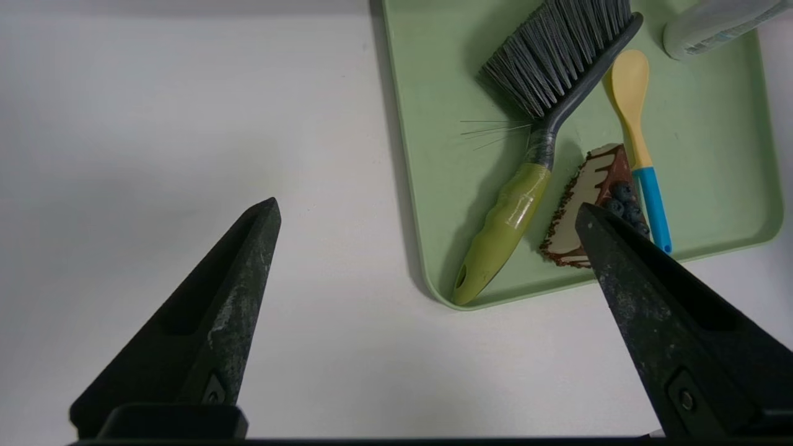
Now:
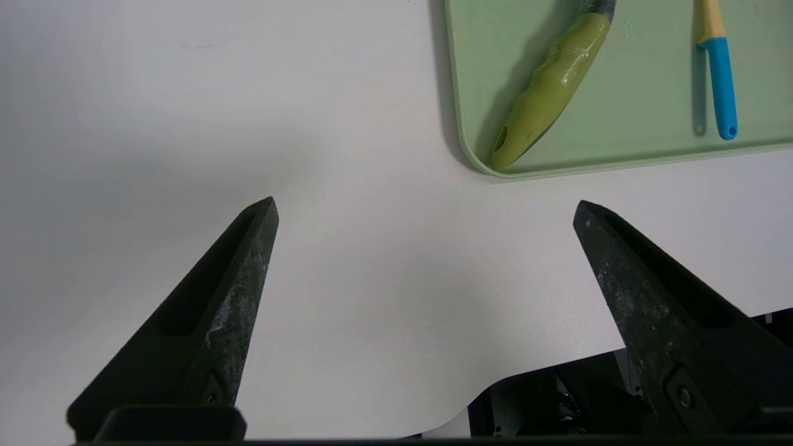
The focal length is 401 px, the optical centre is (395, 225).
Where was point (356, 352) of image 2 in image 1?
out of view
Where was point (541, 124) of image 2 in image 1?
[494, 265]
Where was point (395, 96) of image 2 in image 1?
[362, 241]
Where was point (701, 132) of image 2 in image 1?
hidden
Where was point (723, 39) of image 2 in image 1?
[651, 169]
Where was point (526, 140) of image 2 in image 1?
[482, 280]
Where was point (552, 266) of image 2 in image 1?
[515, 385]
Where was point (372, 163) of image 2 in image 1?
[342, 304]
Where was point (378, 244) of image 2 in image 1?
[349, 380]
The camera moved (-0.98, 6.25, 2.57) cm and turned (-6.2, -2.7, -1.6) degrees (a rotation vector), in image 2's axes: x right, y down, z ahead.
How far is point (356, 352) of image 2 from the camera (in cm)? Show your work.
Match in image 1: out of view, so can't triangulate
Depth by eye ≈ 25.9 cm
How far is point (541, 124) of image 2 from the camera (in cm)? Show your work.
Match in image 1: (494, 265)
Lens distortion: small
Without the rotation = (494, 265) rotated by (6.2, 2.7, 1.6) degrees = (513, 225)
Parallax in y = 225 − 124 = 101 px
Pixels from centre = 225 − 225 = 0 px
Depth = (focal length × move down − pixels from centre × move ahead) / parallax = (401 × 6.25 − 0 × 2.57) / 101 = (2506.25 − 0) / 101 = 2506.25 / 101 = 24.8 cm
